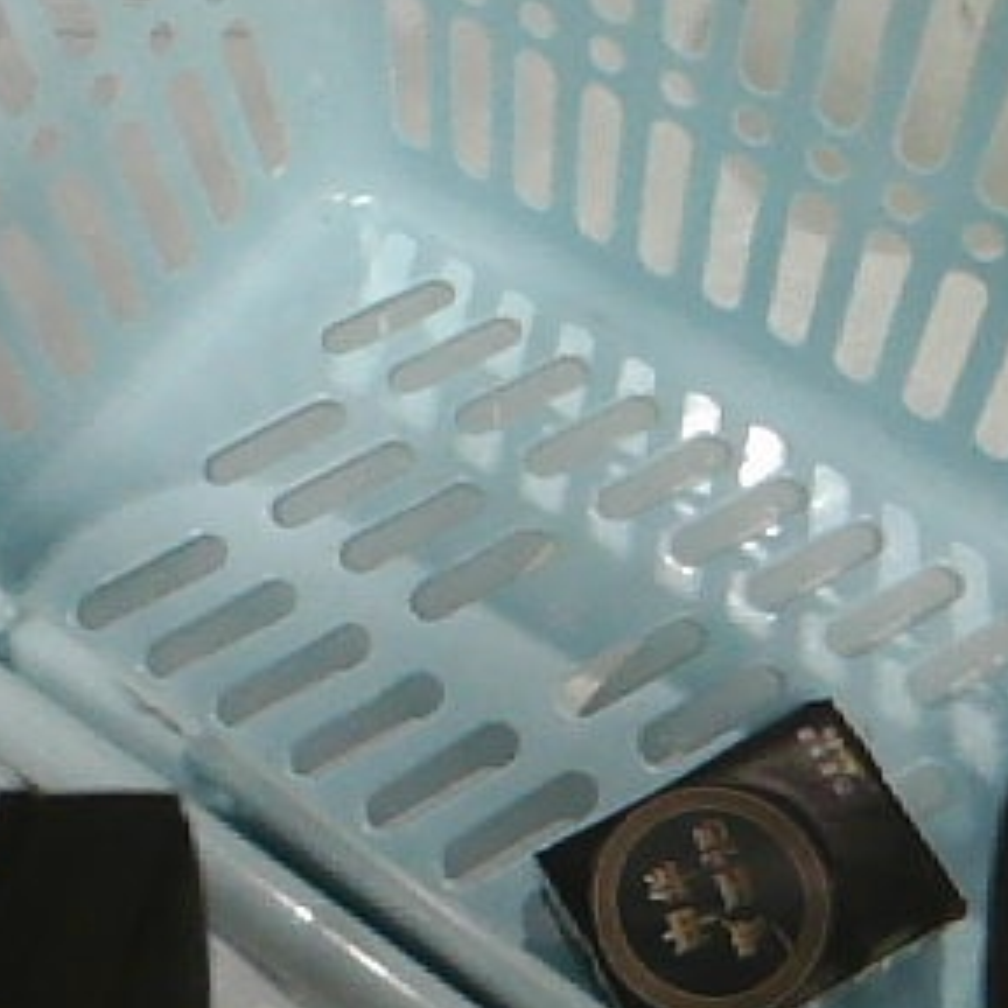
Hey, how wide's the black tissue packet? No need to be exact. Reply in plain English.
It measures about 5 cm.

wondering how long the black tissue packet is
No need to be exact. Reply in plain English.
It comes to about 7 cm.

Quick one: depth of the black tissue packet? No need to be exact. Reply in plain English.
Roughly 35 cm from the viewpoint.

